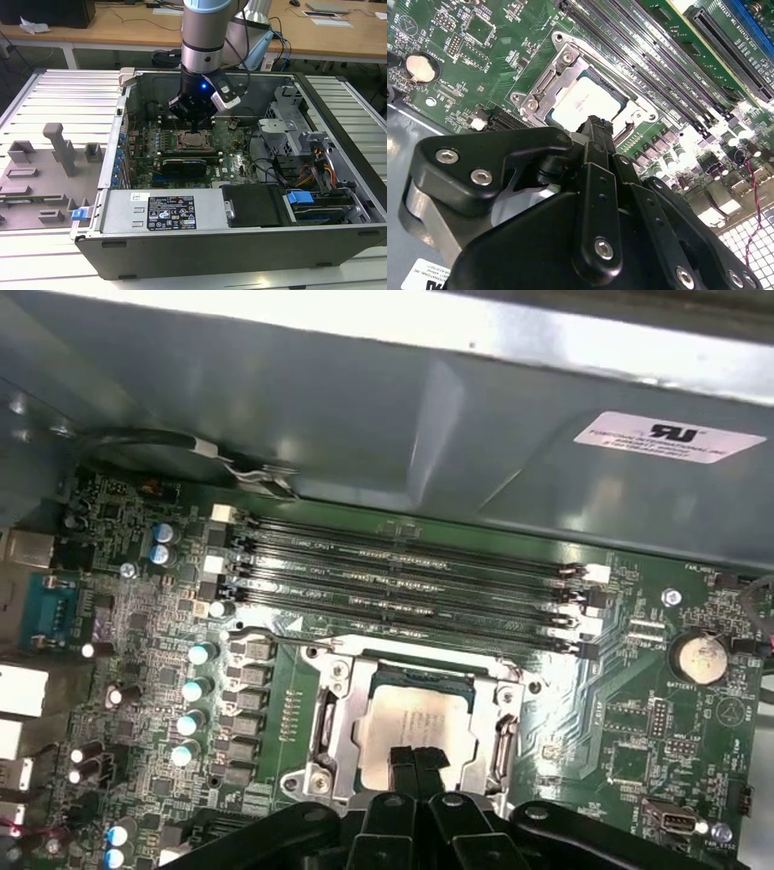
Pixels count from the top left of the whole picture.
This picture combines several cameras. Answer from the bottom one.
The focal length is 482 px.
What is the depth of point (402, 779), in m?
0.134
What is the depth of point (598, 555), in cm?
20.2
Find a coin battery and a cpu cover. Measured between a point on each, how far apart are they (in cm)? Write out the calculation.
Coin battery: pixel (699, 659), depth ≈ 19.5 cm
Cpu cover: pixel (327, 712), depth ≈ 19.5 cm
Gap across the image ≈ 15.4 cm
Depth gap = 19.5 − 19.5 = 0.0 cm
Total distance = √(gap across the image² + depth gap²) = √(15.4² + 0.0²) = 15.4 cm
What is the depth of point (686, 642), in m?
0.196
